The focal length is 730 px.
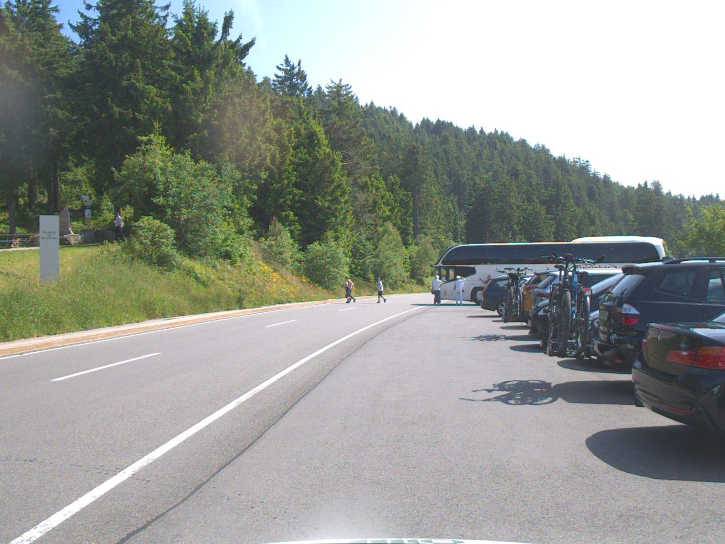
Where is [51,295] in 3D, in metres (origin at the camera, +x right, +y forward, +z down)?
(-10.21, 24.12, 0.72)

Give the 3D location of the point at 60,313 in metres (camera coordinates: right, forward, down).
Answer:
(-9.66, 23.51, 1.27)

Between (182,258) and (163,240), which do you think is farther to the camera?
(182,258)

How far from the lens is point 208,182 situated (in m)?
41.9

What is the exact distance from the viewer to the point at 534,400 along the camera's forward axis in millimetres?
8612

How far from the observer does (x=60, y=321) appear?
23.2 m

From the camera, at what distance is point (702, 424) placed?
5734 millimetres

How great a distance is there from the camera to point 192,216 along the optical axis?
39610 mm

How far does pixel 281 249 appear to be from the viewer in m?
55.8

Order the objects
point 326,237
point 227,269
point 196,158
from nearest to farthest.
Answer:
point 227,269 < point 196,158 < point 326,237

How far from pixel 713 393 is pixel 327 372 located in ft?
21.7

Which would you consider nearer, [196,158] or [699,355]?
[699,355]

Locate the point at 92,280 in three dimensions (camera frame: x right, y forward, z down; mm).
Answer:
(-10521, 28576, 306)

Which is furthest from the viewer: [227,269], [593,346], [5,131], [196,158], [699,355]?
[5,131]

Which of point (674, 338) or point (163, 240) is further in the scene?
point (163, 240)

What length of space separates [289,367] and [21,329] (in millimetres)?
12468

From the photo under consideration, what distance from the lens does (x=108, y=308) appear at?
26859 mm

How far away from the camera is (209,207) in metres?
40.3

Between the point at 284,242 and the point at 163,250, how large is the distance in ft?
65.0

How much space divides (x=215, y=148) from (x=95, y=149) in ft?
32.5

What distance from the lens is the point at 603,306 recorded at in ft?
33.3

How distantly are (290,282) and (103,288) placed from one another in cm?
2619

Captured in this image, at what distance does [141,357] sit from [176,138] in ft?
125
